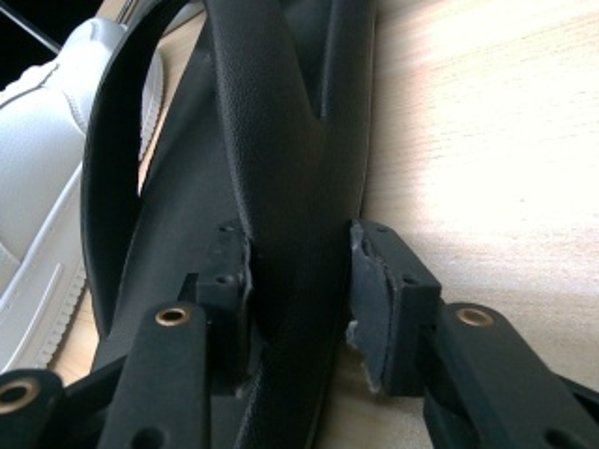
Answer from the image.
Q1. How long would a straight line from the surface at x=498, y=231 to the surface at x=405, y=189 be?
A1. 3.1 cm

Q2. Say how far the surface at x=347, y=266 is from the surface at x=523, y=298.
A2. 4.0 cm

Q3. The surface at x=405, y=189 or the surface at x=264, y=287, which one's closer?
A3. the surface at x=264, y=287

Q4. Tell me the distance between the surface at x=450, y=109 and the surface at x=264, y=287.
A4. 8.6 cm

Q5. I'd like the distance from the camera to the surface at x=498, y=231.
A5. 10.6 cm

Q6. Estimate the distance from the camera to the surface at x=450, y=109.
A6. 13.1 cm

